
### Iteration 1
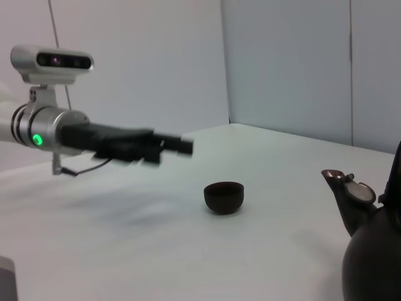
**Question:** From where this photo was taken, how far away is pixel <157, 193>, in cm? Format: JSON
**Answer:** {"answer_cm": 57.0}


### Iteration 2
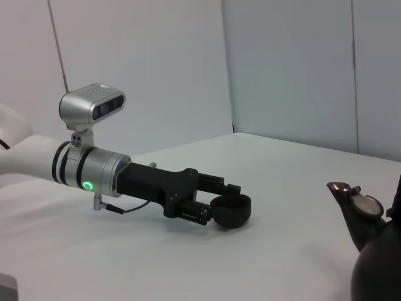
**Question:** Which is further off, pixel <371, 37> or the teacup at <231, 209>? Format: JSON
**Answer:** {"answer": "pixel <371, 37>"}

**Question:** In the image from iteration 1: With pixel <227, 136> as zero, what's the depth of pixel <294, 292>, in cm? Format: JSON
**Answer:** {"answer_cm": -57.9}


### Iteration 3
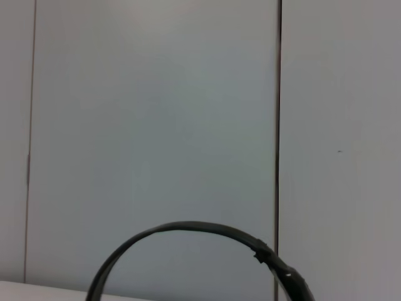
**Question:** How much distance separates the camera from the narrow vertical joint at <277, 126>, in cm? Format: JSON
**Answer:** {"answer_cm": 49.7}


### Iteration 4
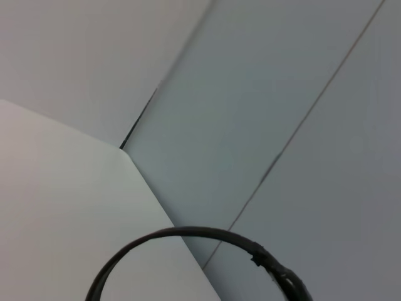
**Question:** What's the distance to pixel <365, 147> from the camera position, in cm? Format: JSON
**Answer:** {"answer_cm": 44.7}

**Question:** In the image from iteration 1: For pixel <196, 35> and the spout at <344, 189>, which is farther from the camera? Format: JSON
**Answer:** {"answer": "pixel <196, 35>"}

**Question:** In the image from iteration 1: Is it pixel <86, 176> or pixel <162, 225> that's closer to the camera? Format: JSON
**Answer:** {"answer": "pixel <162, 225>"}

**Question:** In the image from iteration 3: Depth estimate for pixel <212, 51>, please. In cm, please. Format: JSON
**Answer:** {"answer_cm": 53.1}

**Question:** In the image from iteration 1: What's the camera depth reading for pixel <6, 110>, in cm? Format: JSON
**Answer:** {"answer_cm": 49.3}

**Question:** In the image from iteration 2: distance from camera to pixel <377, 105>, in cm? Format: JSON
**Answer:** {"answer_cm": 64.8}

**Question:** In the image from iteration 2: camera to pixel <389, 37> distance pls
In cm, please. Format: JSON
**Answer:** {"answer_cm": 60.0}

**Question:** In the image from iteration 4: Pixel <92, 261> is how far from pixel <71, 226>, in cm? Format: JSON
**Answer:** {"answer_cm": 6.2}

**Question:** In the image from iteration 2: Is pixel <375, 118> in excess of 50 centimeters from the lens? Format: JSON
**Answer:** {"answer": true}

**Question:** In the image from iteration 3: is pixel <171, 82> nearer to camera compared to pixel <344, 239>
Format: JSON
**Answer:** {"answer": false}

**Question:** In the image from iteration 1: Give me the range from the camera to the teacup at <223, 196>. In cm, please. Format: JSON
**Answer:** {"answer_cm": 45.7}

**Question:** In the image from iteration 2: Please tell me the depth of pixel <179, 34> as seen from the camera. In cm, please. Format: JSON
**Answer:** {"answer_cm": 91.7}

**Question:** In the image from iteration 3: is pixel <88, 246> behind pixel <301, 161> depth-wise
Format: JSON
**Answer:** {"answer": true}

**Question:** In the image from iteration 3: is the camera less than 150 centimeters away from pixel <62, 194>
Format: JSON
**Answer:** {"answer": true}

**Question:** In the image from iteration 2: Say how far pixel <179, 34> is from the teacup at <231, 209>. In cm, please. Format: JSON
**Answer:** {"answer_cm": 59.3}

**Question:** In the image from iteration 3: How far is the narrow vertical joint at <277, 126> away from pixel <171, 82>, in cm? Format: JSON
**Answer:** {"answer_cm": 16.6}

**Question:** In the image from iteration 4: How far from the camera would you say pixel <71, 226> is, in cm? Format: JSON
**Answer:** {"answer_cm": 45.9}

